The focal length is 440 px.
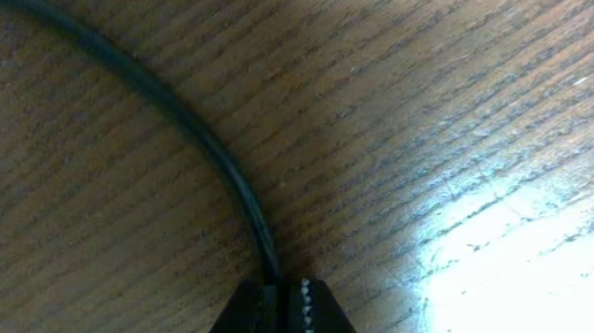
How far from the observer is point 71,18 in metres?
0.085

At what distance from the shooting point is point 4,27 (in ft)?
0.282

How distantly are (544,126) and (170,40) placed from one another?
3.02 inches

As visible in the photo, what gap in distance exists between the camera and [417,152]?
0.089 m

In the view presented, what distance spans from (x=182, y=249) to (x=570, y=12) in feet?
0.300

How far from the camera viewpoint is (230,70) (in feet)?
0.285

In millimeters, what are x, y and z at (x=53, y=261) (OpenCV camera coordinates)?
(-55, 21, 97)

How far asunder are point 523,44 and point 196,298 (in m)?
0.086

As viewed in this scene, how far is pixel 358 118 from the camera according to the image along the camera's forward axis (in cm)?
8.8

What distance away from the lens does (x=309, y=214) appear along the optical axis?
0.093 meters

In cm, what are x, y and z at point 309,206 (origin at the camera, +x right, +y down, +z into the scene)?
(0.3, 0.8, 9.3)

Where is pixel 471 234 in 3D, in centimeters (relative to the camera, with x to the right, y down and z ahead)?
(3.6, 1.4, 9.3)

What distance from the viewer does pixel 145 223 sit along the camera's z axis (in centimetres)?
9.4

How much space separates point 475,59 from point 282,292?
6.2 cm

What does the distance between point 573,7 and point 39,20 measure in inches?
4.12

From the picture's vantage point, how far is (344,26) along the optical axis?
8.4cm

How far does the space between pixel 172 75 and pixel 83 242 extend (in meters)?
0.042

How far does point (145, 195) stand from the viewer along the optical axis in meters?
0.093
